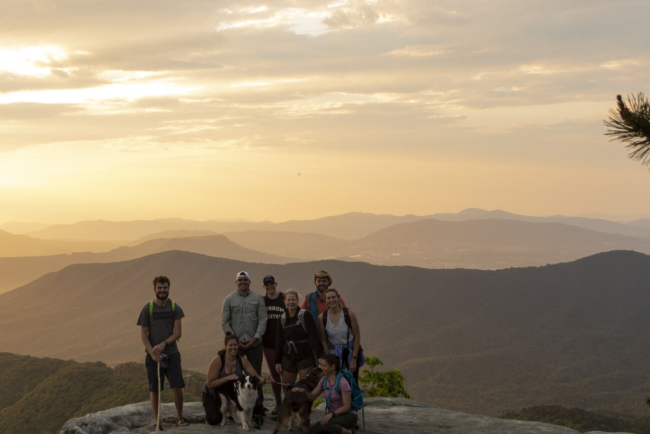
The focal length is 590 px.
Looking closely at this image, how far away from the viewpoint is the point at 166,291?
1080 centimetres

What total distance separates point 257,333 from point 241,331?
29 centimetres

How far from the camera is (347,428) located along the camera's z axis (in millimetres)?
10936

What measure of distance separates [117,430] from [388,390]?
12229 millimetres

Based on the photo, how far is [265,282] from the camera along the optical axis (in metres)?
10.6

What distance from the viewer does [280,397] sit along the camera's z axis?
37.9 feet

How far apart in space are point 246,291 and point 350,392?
2481 mm

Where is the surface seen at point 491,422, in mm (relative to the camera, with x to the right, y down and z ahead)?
(3596, 4531, 14222)

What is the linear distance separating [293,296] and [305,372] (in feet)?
4.25

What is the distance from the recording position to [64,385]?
235 ft

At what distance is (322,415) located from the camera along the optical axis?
12492 mm

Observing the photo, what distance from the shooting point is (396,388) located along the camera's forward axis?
23.1 meters

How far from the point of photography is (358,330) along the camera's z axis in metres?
10.6

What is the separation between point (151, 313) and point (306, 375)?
9.88ft

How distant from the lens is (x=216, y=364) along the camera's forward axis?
11127mm

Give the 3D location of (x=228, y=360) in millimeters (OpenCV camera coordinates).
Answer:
(-1781, 2512, 10653)

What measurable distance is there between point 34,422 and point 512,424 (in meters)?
67.0

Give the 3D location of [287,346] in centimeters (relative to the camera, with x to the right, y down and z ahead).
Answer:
(-74, 223, 1060)
